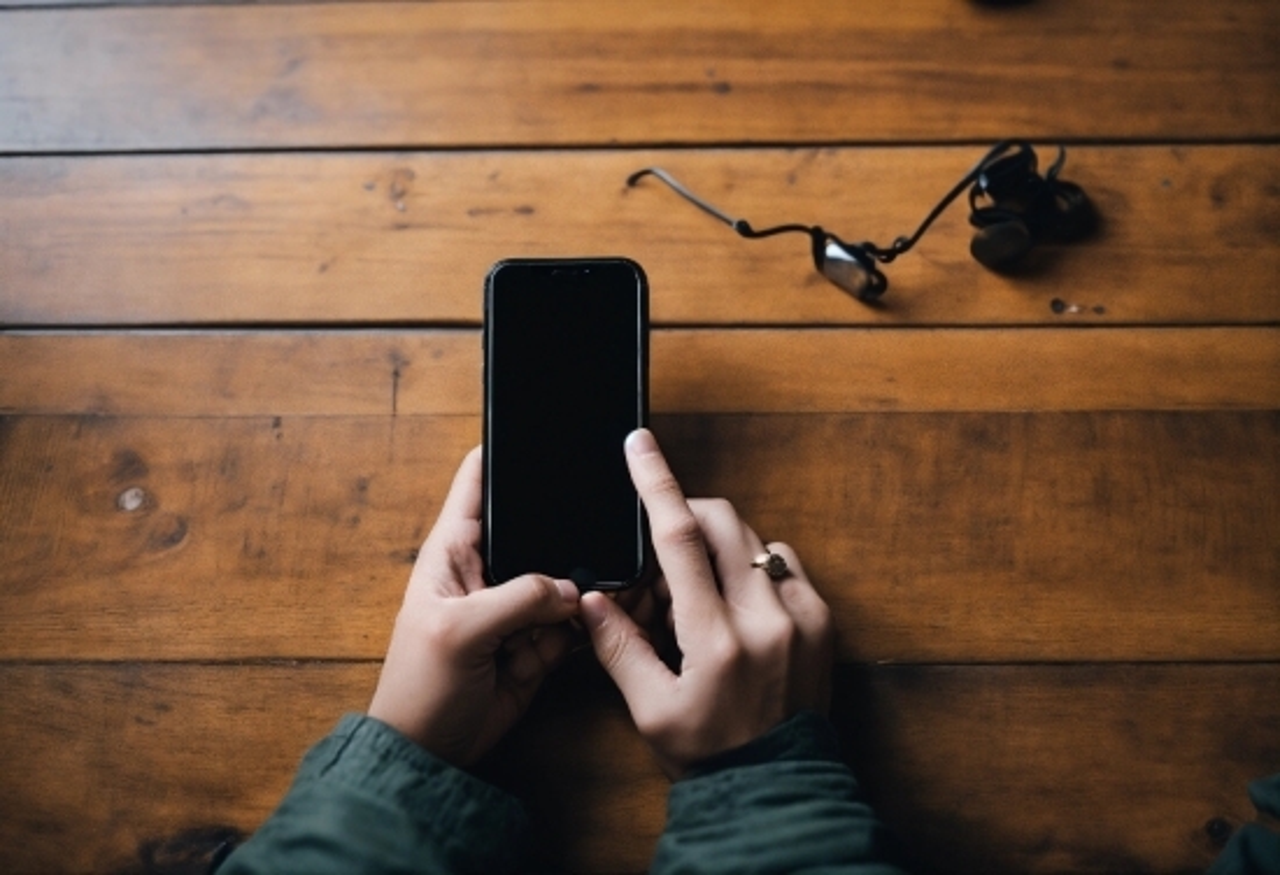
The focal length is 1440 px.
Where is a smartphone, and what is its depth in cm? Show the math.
Location: (564, 420)
Opposite edges: (562, 575), (569, 259)
Size in the image = sqrt((569 - 562)^2 + (575 - 259)^2) = 316 px
Actual size ≈ 14.0 cm
Distance = focal length * actual size / size in the image = 1440 * 14.0 / 316 = 63.8 cm
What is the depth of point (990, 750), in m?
0.640
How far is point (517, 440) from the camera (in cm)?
63.6
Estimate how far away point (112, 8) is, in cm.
76.3
